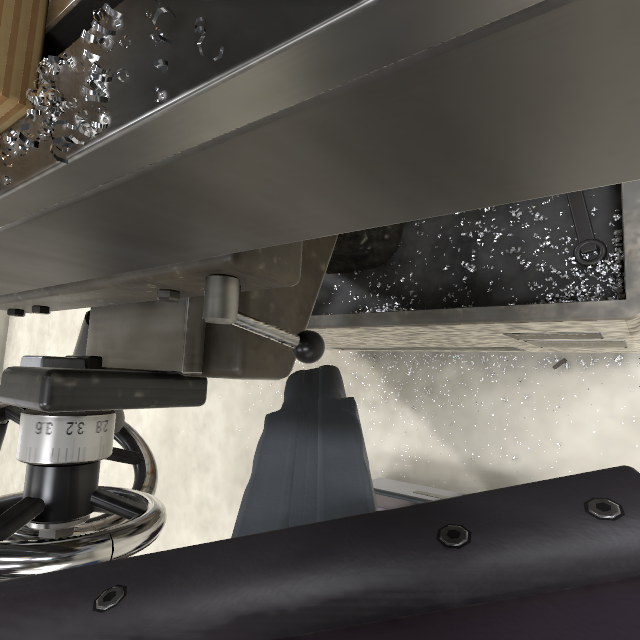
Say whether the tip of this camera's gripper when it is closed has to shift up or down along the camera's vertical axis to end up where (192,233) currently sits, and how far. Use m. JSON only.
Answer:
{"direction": "up", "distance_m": 0.062}

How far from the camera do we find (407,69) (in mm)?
70

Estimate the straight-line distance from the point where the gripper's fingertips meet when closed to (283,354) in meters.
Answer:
0.135

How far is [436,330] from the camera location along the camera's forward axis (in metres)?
0.515

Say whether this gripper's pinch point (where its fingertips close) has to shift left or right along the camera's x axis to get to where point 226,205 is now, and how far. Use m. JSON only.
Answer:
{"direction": "left", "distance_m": 0.027}

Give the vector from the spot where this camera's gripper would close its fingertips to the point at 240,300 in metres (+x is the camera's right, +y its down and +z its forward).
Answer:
(-0.051, -0.044, 0.107)

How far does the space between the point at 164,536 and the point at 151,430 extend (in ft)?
1.172

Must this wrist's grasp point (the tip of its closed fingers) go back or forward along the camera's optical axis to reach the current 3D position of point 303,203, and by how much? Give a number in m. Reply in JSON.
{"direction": "back", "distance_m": 0.056}

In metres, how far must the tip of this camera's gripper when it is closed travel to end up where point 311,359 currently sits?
0.049

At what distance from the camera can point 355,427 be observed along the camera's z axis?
0.401 ft

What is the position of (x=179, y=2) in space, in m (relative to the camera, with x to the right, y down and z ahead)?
(-0.027, -0.061, 0.086)

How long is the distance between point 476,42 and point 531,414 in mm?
933

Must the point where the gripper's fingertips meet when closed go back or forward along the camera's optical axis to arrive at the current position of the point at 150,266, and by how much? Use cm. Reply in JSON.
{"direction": "forward", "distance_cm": 3.3}

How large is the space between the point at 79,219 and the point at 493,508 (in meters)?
0.149

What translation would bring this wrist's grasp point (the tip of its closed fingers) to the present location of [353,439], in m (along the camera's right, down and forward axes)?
(0.009, 0.000, -0.067)

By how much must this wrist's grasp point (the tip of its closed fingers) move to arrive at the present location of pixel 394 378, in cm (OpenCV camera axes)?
(17.9, 10.9, 88.1)

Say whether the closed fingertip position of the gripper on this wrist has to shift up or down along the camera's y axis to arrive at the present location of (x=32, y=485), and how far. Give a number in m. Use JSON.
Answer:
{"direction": "down", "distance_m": 0.069}

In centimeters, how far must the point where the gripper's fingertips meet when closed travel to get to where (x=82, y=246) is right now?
11.6

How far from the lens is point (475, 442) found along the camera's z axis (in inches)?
36.82

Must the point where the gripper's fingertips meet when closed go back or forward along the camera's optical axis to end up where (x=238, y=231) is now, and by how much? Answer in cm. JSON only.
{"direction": "back", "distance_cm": 2.8}
